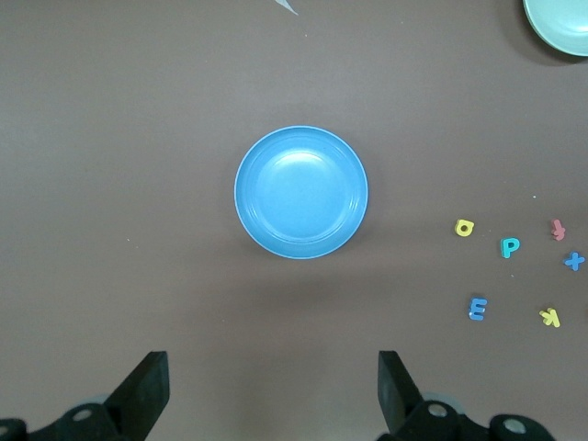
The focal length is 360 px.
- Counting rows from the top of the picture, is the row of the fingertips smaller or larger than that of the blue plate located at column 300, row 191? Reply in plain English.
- The row number is larger for the fingertips.
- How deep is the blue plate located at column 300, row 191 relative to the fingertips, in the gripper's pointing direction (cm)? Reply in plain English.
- The axial distance from the jaws to the blue plate located at column 300, row 191 is 38.9 centimetres.
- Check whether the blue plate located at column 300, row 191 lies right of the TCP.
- yep
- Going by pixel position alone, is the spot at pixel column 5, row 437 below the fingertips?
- Yep.
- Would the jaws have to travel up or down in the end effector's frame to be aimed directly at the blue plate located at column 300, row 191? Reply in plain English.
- In the gripper's own frame, the vertical direction toward the blue plate located at column 300, row 191 is up.
